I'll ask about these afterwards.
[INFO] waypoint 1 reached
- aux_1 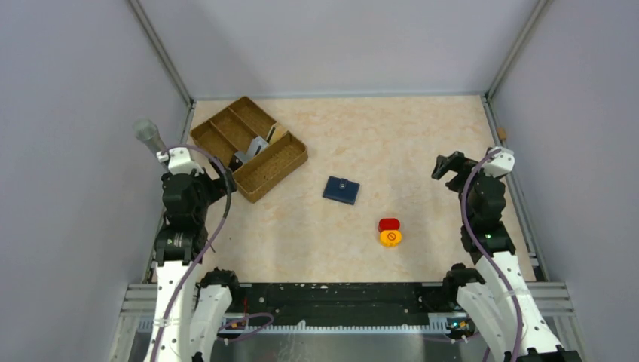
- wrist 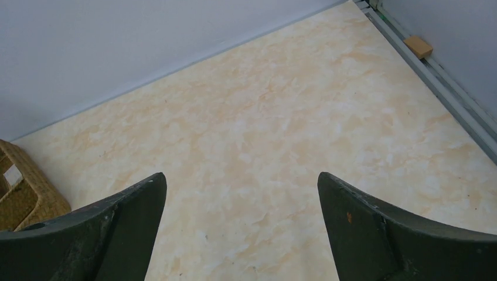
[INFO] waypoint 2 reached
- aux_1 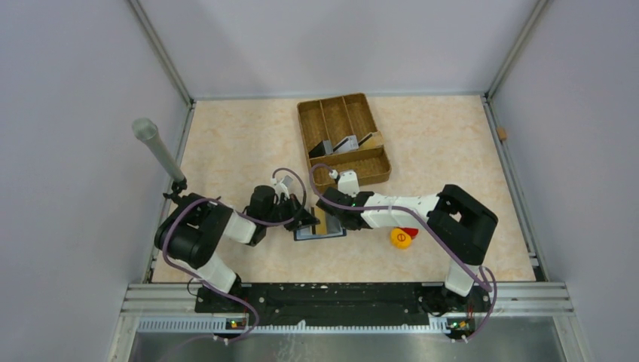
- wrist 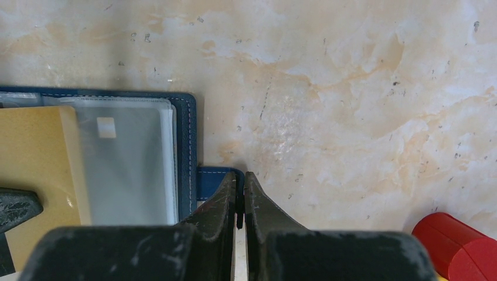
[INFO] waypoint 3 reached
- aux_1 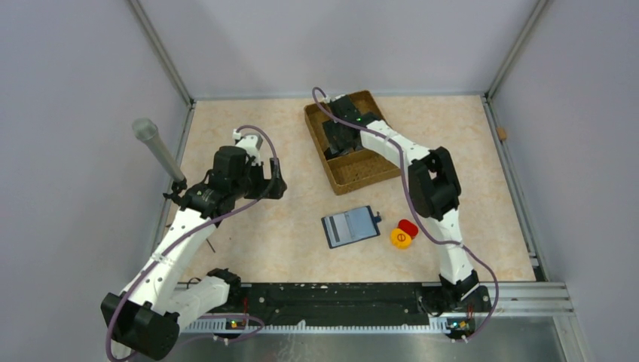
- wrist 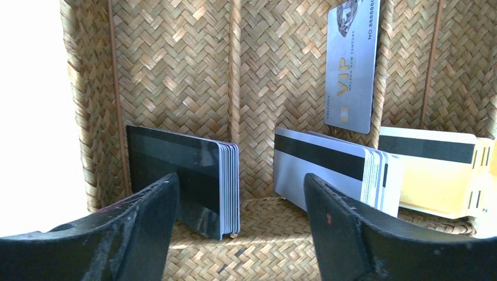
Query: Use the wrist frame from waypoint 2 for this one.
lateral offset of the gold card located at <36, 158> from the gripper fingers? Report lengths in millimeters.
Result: Something like 100 millimetres left.
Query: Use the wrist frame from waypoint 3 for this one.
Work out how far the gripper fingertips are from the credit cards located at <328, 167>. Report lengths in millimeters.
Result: Estimated at 52 millimetres.
